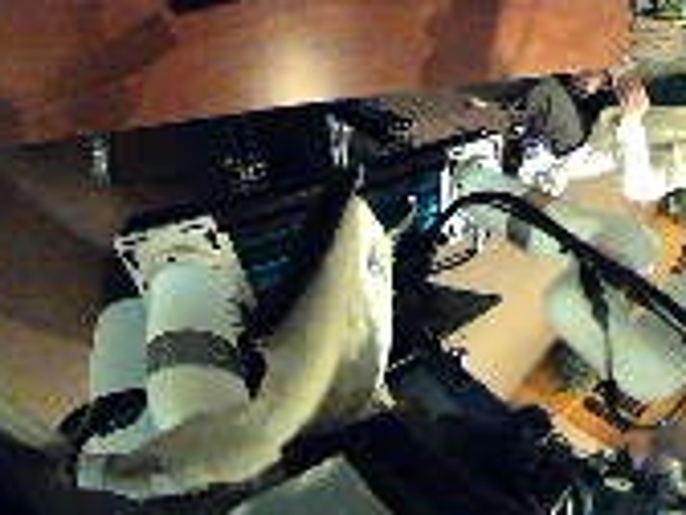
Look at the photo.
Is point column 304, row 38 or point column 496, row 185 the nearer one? Point column 304, row 38
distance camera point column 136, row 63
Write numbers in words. Twenty-one centimetres
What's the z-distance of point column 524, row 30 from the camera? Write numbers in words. Thirty-one centimetres
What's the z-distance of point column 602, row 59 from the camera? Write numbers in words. Forty-one centimetres
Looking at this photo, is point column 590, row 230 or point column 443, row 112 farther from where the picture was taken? Point column 443, row 112
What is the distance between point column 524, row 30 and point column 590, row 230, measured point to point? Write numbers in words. Thirty centimetres
